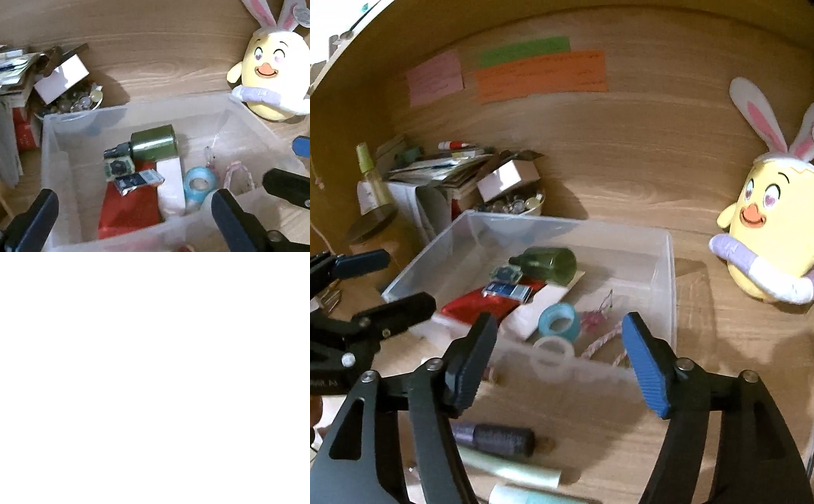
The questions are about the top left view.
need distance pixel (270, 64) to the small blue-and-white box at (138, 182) Close to 29.9 centimetres.
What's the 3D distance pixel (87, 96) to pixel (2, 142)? The distance is about 13.5 centimetres.
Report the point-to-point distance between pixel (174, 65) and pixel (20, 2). Estimated: 29.1 centimetres.
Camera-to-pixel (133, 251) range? It's roughly 15.5 centimetres from the lens.
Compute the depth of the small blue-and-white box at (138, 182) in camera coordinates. 22.9 centimetres or so.
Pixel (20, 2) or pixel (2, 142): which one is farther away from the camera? Pixel (20, 2).
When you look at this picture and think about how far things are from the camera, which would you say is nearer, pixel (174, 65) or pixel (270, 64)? Looks like pixel (270, 64).
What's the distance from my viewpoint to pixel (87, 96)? Looks like 29.4 centimetres.
